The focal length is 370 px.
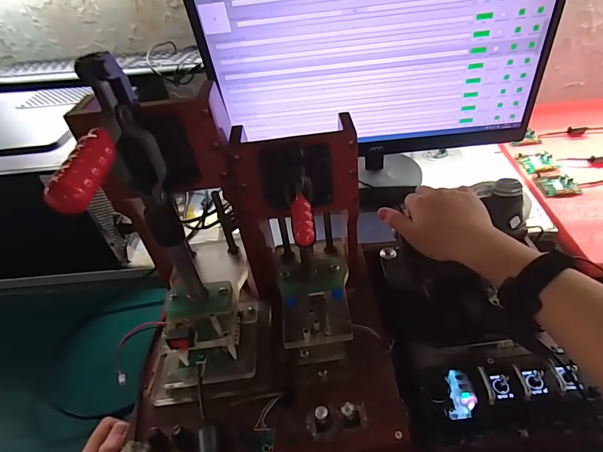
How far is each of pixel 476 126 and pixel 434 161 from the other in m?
0.119

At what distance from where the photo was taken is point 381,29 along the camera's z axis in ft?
1.729

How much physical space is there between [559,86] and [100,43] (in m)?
0.965

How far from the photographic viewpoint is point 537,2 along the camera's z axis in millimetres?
481

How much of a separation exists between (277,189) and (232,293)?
0.415 ft

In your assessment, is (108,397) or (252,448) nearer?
(252,448)

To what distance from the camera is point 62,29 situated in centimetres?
78.1

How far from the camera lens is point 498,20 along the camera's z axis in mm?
497

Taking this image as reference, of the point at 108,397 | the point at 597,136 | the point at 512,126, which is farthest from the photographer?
the point at 597,136

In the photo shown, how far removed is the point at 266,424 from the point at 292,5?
505 mm

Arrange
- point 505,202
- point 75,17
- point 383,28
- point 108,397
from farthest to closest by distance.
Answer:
point 75,17 > point 383,28 > point 108,397 > point 505,202

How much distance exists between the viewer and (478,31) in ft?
1.672

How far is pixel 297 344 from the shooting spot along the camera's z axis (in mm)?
355

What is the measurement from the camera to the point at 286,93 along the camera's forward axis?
60.1 centimetres

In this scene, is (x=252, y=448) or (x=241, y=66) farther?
(x=241, y=66)

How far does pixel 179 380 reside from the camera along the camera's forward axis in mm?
360

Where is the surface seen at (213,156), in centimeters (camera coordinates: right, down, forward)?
(-7.2, -5.7, 31.4)

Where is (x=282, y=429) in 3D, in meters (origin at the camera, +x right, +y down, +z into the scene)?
(-0.016, 0.181, 0.329)

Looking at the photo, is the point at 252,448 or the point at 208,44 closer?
the point at 252,448

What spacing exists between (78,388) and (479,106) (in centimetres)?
68.4

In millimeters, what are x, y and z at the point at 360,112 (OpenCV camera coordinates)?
(101, -189, 622)

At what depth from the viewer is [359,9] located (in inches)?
20.01

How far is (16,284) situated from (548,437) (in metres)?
0.727
